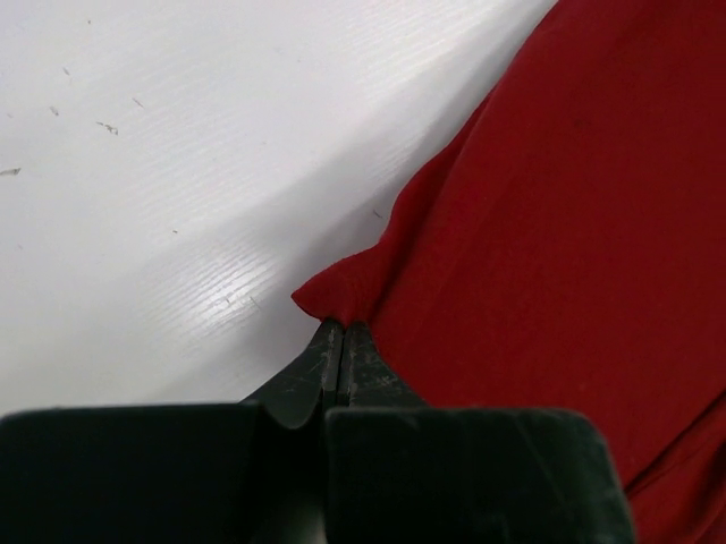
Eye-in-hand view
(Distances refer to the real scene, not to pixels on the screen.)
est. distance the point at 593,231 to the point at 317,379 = 20cm
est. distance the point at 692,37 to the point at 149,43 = 29cm
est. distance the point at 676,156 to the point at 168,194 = 27cm
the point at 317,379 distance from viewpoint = 9cm
